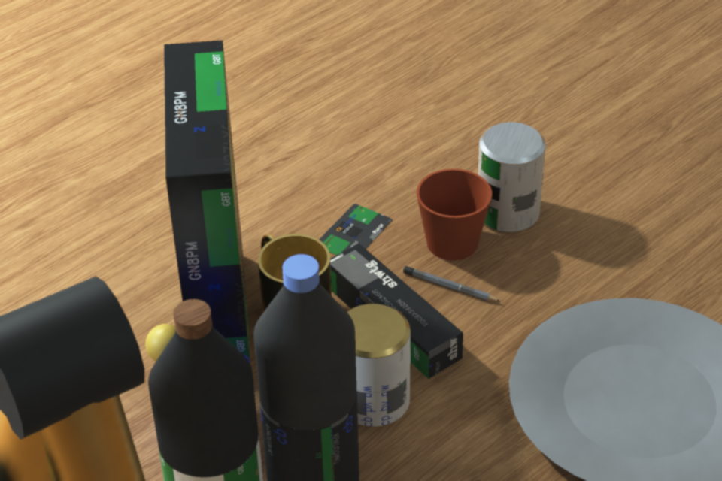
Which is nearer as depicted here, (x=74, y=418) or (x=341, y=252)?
(x=74, y=418)

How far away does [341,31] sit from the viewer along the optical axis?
6.731ft

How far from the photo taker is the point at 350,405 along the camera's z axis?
1.342 metres

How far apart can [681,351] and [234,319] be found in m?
0.475

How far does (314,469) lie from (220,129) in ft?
1.073

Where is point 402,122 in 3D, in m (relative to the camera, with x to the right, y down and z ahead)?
(0.052, -0.149, 1.903)

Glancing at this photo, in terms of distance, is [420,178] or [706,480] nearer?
[706,480]

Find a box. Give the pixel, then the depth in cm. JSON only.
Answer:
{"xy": [386, 288], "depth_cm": 162.4}

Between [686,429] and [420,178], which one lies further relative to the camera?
[420,178]

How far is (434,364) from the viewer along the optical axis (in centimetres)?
157.3

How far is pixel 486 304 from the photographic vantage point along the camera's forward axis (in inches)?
65.40

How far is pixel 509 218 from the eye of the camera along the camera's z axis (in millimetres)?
1727

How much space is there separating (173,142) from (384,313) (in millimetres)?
273

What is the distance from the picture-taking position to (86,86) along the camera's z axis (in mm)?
1969

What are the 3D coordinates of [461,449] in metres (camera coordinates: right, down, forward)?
(0.100, 0.208, 1.512)

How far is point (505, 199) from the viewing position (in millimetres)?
1709

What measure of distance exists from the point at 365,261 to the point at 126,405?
0.989 feet

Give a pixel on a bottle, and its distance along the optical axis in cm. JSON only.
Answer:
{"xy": [204, 403], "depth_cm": 123.9}

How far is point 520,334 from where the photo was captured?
1628 millimetres
